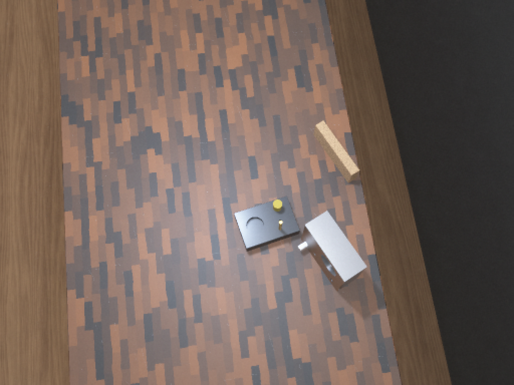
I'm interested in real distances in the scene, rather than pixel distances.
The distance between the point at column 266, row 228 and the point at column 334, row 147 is 7.5 in.
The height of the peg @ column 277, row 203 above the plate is 0.8 in.
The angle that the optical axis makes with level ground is 72 deg.
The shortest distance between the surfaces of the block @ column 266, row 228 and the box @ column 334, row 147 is 4.5 in.
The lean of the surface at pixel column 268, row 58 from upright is 90 deg.
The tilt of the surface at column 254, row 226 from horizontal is 1 deg.
